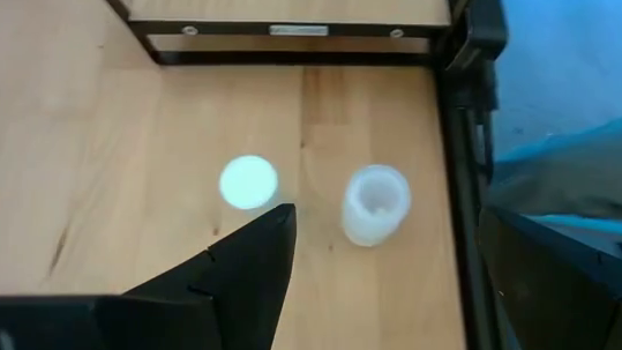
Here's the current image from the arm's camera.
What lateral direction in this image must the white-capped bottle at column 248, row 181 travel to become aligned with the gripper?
Right
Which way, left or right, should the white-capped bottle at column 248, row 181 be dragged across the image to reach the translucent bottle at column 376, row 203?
Right
